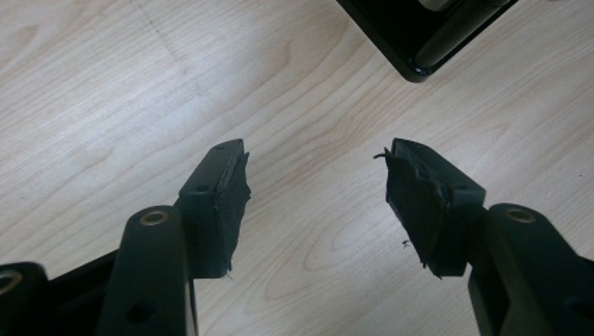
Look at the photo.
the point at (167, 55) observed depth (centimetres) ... 20
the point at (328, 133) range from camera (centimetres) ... 20
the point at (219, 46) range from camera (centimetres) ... 20
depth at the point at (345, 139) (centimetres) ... 20
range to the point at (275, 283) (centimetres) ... 19
